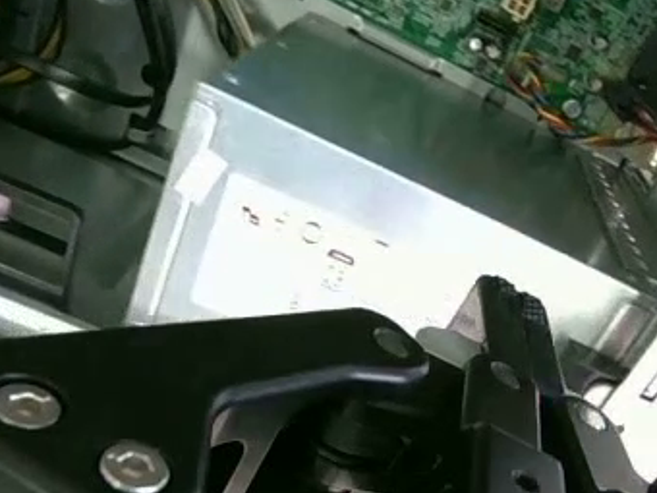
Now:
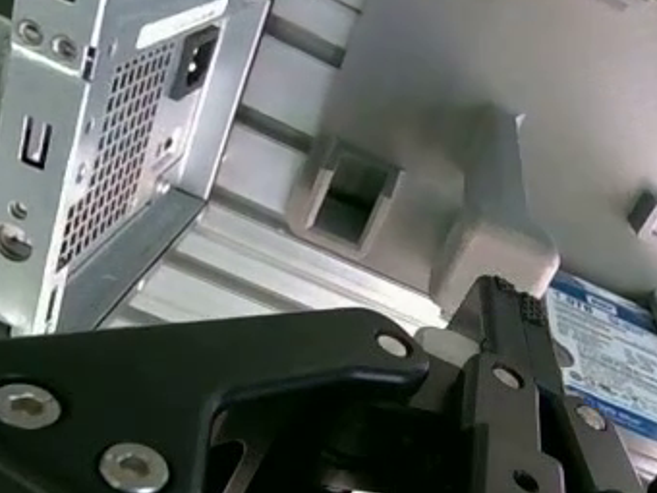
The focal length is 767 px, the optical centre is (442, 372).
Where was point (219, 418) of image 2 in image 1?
on the gripper
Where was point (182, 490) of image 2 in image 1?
on the gripper
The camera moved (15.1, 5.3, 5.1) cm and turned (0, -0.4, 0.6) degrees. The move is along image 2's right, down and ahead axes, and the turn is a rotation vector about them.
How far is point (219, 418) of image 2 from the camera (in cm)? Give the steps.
Same point in image 1: it moves with the camera, so can't triangulate
Depth by eye ≈ 9.0 cm
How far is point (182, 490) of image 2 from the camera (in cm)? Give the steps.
Same point in image 1: it moves with the camera, so can't triangulate
Depth by eye ≈ 7.4 cm
